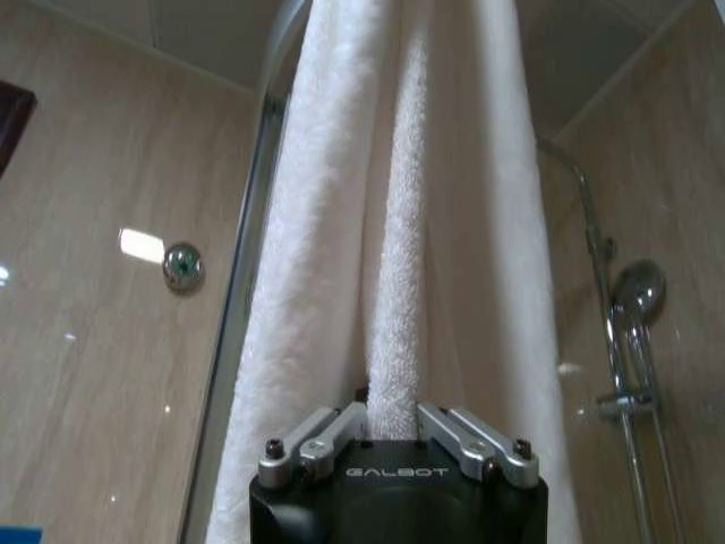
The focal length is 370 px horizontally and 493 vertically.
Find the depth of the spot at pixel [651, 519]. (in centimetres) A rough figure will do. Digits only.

73

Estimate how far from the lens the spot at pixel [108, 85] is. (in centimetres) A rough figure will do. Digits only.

94

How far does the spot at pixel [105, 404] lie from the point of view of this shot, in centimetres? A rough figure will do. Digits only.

78

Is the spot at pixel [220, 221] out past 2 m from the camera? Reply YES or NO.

NO

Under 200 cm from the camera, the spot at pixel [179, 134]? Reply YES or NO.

YES

